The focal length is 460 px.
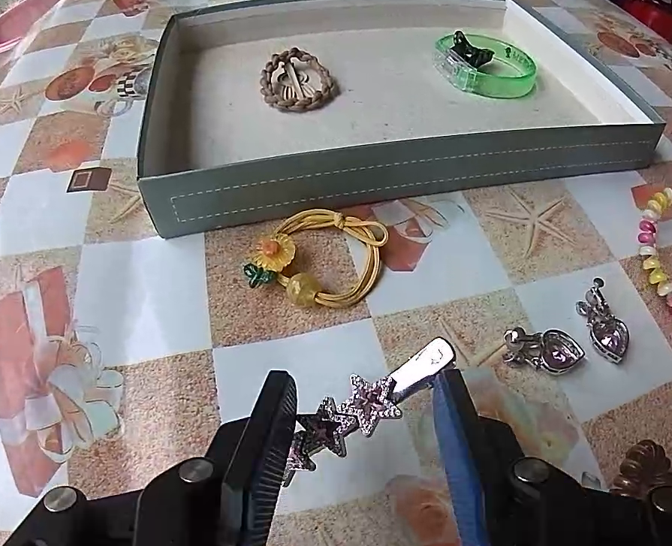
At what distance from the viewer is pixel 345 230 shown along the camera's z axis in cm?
20.0

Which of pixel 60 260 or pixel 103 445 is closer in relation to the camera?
pixel 103 445

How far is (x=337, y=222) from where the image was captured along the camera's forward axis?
0.651 ft

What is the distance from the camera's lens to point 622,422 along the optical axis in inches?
5.87

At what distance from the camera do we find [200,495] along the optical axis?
2.81 inches

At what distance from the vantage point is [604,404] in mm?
154

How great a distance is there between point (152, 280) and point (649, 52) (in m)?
0.49

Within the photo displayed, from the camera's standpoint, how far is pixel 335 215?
0.20 m

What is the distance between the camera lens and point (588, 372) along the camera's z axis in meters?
0.16

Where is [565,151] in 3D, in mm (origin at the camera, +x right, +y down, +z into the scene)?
(119, -64, 216)

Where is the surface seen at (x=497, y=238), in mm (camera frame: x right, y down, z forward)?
(75, -16, 207)

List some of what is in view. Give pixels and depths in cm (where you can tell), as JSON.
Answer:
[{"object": "green bangle", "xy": [485, 64]}, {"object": "braided brown bracelet", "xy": [300, 82]}, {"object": "star hair clip", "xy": [360, 411], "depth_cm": 12.4}]

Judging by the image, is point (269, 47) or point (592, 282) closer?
point (592, 282)

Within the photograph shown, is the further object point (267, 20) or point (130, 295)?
point (267, 20)

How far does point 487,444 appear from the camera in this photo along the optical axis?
8.2 cm

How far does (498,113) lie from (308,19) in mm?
174

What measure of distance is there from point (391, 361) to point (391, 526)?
0.200 ft

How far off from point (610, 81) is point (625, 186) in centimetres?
8.3
